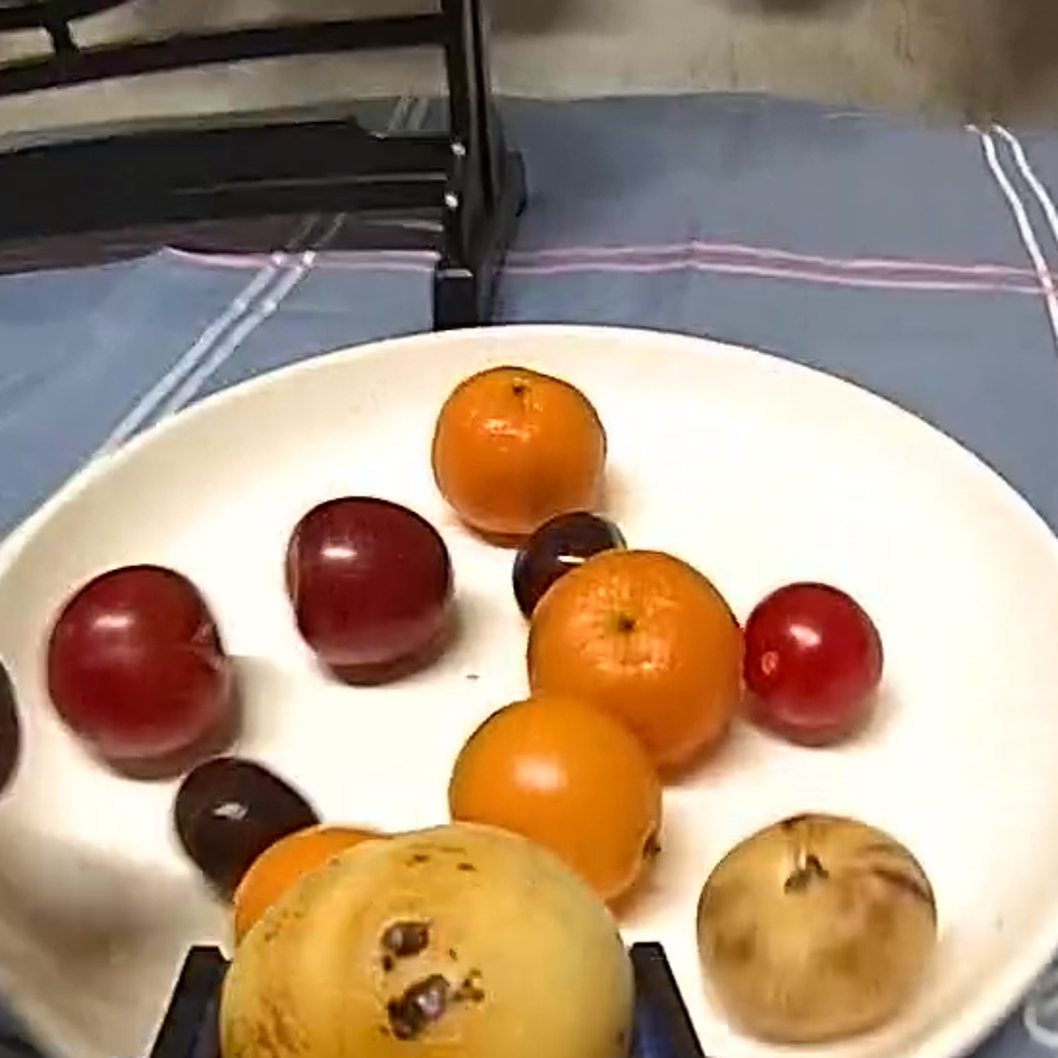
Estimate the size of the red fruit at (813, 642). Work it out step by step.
Physical size ≈ 3.3 cm
Opposite edges: (813, 584), (813, 742)
Size in pixels = 742 - 584 = 158 px
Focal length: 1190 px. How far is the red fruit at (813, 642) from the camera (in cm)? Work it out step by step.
Depth = focal length × physical size / size in pixels = 1190 × 3.3 / 158 = 24.9 cm
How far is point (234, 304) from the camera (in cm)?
45.1
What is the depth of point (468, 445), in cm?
29.2
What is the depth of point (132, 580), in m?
0.247
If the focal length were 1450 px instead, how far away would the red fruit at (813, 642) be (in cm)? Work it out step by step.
Depth = focal length × physical size / size in pixels = 1450 × 3.3 / 158 = 30.3 cm
